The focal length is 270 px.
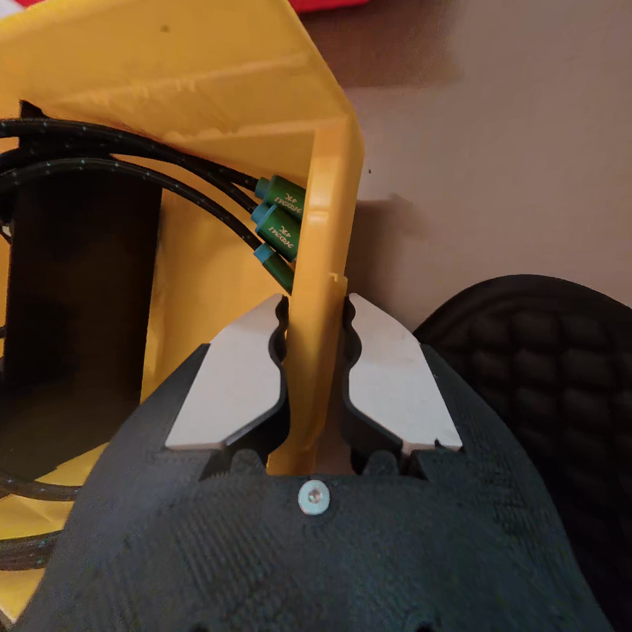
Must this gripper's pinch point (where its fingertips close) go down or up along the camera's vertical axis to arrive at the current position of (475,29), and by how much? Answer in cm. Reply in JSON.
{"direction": "up", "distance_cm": 13.2}

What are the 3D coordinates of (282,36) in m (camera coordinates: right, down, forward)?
(-0.009, -0.080, 0.076)

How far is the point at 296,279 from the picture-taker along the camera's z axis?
4.33 inches

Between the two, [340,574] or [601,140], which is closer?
[340,574]

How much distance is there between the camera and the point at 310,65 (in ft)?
0.27

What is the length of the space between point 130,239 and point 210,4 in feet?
0.46

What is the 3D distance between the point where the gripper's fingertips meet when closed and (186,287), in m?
0.10

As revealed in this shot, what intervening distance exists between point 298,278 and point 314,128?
5.9 centimetres

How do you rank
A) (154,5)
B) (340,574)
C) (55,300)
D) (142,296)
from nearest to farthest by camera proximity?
(340,574), (154,5), (55,300), (142,296)

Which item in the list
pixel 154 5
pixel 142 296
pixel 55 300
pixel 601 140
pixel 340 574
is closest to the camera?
pixel 340 574

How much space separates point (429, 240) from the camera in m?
0.14

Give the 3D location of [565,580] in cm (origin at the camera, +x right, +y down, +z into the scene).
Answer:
(4.1, 4.3, 4.4)

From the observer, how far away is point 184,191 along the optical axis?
0.13m

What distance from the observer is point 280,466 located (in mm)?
114

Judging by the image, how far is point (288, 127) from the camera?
10.8 centimetres

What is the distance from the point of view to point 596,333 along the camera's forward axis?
0.10 meters

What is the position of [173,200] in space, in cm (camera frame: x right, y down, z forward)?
(-10.0, -8.1, 18.7)

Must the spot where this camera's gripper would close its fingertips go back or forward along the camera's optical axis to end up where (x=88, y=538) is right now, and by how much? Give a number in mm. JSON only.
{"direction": "back", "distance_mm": 97}

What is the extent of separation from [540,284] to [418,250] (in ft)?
0.18

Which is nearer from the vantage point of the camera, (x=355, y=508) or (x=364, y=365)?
(x=355, y=508)

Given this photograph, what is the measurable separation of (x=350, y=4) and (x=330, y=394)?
0.23 m

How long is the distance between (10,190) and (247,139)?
10.8 centimetres

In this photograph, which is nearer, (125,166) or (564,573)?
(564,573)

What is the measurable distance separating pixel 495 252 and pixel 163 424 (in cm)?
15.3

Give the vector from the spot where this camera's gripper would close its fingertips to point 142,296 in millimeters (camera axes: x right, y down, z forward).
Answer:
(-121, -5, 41)

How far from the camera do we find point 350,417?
7.2 centimetres

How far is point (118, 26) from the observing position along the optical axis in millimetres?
83
